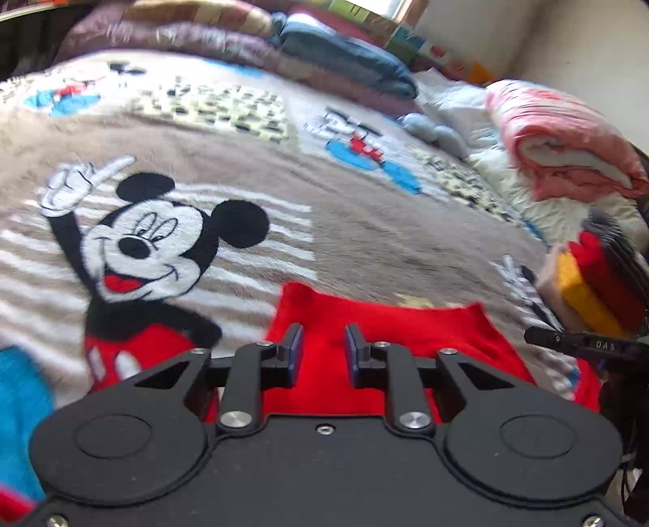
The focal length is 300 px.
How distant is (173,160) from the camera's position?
0.974 ft

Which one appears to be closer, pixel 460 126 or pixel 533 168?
pixel 533 168

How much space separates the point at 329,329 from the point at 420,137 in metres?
0.84

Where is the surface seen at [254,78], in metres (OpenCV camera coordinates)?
(-0.197, -0.502, 0.705)

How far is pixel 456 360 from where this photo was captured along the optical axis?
3.42 inches

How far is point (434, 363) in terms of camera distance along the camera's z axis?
3.75 inches

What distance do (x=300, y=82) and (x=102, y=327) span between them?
939 millimetres

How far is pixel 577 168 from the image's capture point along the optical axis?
639mm

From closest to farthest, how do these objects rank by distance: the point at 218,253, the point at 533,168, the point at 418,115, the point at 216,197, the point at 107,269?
the point at 107,269
the point at 218,253
the point at 216,197
the point at 533,168
the point at 418,115

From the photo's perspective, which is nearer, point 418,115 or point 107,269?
point 107,269

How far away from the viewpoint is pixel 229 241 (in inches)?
9.47

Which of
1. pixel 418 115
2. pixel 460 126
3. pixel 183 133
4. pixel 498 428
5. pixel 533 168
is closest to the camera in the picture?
pixel 498 428

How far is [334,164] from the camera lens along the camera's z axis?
43.8cm

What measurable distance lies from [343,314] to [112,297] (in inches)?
6.64

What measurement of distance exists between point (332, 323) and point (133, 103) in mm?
468

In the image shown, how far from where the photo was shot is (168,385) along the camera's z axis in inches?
2.98

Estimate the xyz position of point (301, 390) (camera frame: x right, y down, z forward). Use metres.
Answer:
(-0.015, 0.077, 0.169)

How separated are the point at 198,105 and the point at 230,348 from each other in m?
0.44

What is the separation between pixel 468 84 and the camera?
114.2 centimetres

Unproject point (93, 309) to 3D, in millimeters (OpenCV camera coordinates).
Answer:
(-149, 31, 150)

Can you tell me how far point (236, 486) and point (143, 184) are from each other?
28.9 cm

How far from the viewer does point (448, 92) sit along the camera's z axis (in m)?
1.12

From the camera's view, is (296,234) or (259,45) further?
(259,45)
